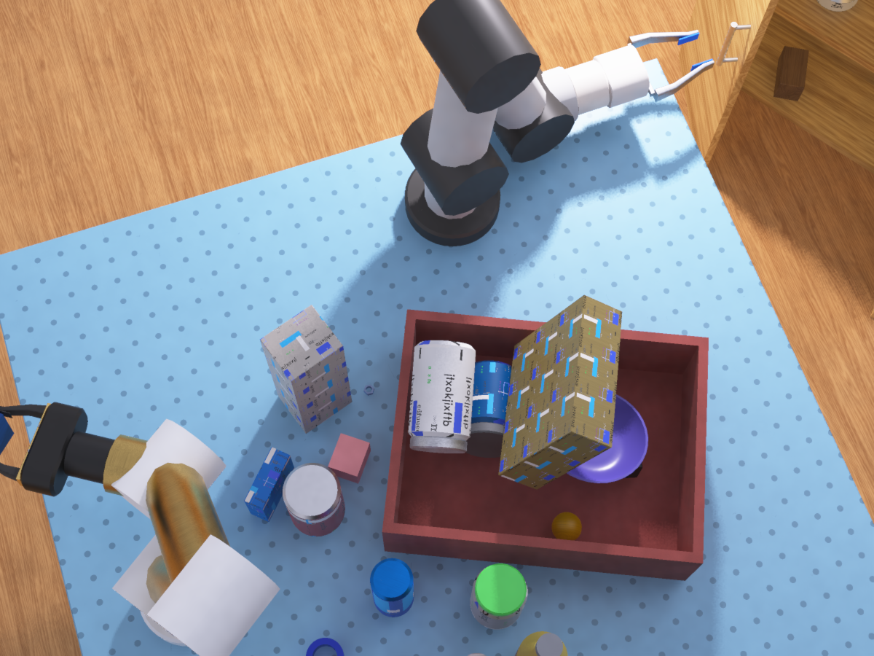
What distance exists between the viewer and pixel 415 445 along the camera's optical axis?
168.1 centimetres

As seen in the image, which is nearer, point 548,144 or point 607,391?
point 607,391

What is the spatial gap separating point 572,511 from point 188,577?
0.608m

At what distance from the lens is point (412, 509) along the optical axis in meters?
1.793

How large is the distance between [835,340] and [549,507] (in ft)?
3.339

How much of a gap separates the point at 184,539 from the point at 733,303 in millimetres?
875

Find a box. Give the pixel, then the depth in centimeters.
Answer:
[269, 485], 172.8 centimeters

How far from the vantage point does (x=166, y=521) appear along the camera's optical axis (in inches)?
58.91

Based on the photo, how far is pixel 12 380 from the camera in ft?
8.296

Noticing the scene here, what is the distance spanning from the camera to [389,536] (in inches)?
66.36

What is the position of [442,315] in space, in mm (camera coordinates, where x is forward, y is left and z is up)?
(1767, -7, 17)

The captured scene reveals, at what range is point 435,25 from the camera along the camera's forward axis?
5.134ft

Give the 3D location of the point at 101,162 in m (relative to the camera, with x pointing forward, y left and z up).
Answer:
(2.694, 0.677, 0.333)

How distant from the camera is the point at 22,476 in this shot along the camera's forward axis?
160.7cm

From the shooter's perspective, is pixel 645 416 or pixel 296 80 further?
pixel 296 80

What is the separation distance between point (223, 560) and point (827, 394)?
151.4cm

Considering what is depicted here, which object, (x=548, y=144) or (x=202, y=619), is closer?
(x=202, y=619)

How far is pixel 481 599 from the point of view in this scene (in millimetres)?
1644
